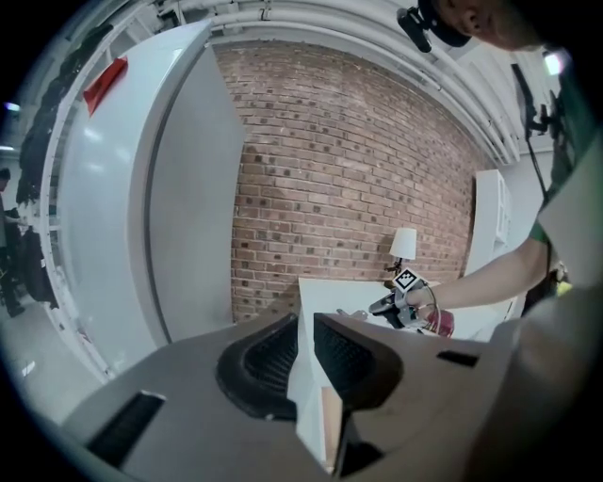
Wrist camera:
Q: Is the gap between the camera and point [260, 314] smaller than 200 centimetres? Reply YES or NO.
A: YES
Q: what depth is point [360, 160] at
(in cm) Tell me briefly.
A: From where the picture was taken, point [360, 160] is about 75.2 centimetres away.
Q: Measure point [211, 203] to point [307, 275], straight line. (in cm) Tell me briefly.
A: A straight line from point [211, 203] to point [307, 275] would be 61.8 centimetres long.
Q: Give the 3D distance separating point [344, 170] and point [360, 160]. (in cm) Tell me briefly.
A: As the crow flies, point [344, 170] to point [360, 160] is 13.3 centimetres.
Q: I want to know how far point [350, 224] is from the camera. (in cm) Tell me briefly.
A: Point [350, 224] is at a depth of 80.9 centimetres.
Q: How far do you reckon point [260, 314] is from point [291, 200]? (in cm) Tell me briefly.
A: The real-world distance between point [260, 314] and point [291, 200] is approximately 73.4 centimetres.
